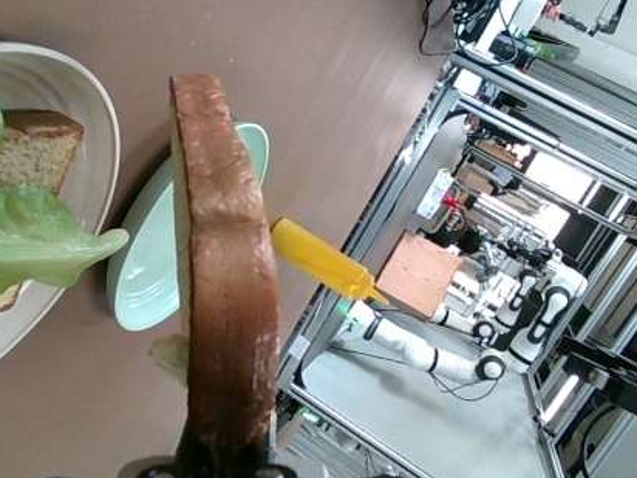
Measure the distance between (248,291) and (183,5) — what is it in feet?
0.931

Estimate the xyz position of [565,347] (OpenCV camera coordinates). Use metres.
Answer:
(0.272, 0.119, 0.696)

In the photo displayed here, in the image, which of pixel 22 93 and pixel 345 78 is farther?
pixel 345 78

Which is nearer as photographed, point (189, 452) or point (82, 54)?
point (189, 452)

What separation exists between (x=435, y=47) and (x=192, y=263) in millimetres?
1119

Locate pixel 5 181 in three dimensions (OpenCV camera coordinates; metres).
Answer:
(-0.145, -0.026, 0.264)

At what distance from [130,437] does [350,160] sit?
551 mm

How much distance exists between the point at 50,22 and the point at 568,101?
1.218 metres

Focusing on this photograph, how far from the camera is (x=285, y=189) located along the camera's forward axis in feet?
2.499

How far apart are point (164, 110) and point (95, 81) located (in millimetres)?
124

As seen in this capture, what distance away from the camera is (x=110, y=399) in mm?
611

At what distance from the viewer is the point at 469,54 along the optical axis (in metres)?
1.347

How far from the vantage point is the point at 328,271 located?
789 mm

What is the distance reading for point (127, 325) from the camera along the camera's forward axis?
481 mm

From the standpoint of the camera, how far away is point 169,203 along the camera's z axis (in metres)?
0.469

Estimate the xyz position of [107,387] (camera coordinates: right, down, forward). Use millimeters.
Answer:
(-209, 147, 585)

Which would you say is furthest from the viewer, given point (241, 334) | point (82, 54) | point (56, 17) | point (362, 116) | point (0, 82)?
point (362, 116)

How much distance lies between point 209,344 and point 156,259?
40.9 centimetres

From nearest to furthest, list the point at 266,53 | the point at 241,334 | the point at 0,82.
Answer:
the point at 241,334 → the point at 0,82 → the point at 266,53

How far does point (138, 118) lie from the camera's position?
0.373 meters

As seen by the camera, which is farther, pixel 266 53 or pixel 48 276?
pixel 266 53

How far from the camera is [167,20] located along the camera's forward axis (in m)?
0.344

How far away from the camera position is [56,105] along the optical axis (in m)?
0.281
